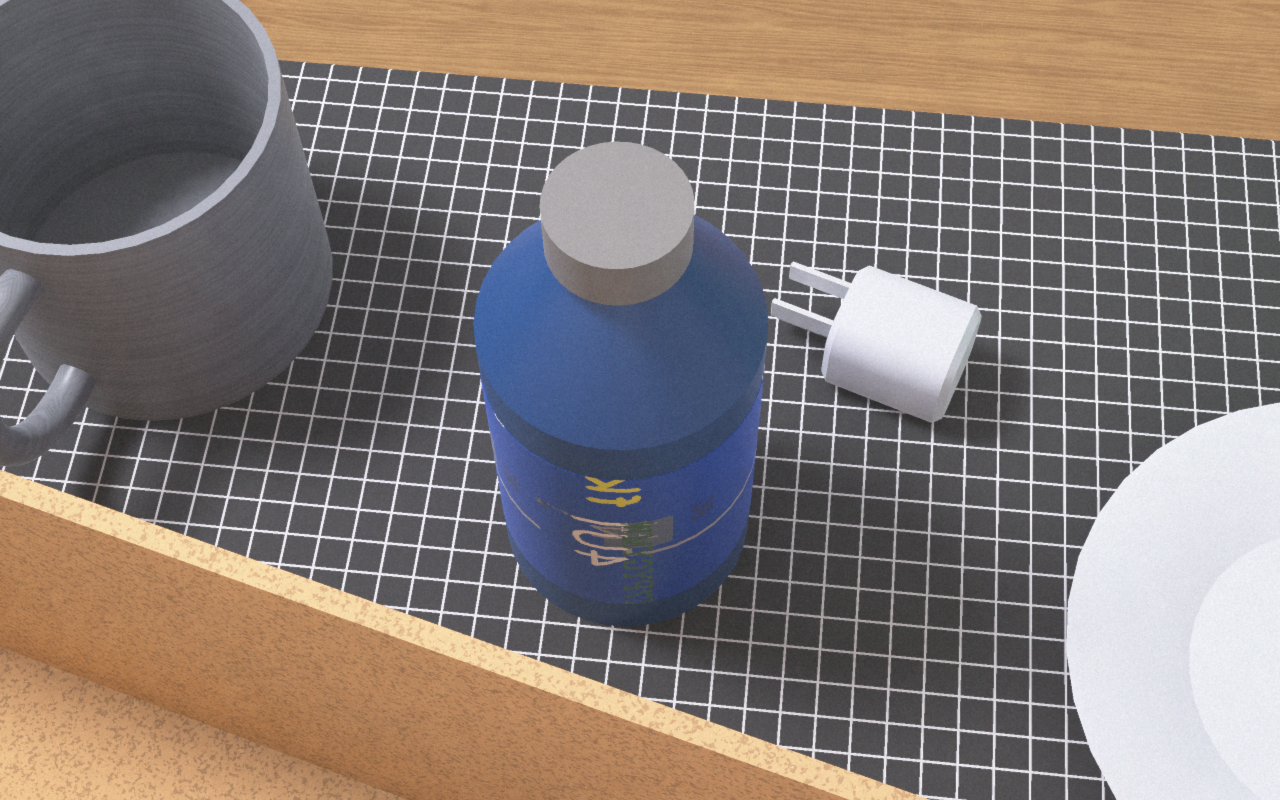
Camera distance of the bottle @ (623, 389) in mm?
364 mm
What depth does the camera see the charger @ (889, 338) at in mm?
463 mm
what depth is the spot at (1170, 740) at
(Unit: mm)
429 mm
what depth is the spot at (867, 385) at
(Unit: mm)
474 mm
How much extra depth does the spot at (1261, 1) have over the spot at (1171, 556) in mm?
1105 mm
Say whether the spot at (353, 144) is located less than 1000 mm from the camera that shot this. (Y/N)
Y
